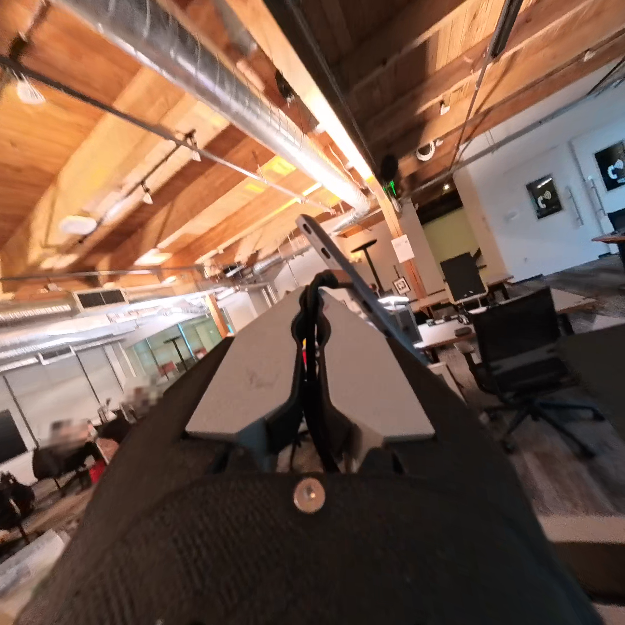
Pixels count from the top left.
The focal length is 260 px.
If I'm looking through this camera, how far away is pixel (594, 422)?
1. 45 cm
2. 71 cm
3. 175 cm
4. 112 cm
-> 3
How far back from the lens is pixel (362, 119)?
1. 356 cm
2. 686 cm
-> 1
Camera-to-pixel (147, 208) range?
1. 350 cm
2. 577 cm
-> 1
